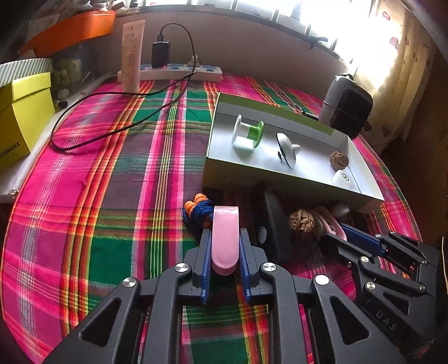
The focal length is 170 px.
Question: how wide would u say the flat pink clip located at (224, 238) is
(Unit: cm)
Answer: approx. 1.7 cm

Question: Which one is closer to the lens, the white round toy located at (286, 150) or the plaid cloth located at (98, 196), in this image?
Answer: the plaid cloth

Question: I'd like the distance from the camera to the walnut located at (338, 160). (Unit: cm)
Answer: approx. 20.9 cm

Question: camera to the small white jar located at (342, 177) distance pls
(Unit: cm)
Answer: approx. 18.5 cm

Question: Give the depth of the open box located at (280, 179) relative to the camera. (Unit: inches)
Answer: approx. 5.5 in

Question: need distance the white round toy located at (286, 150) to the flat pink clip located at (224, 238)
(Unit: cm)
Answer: approx. 12.3 cm

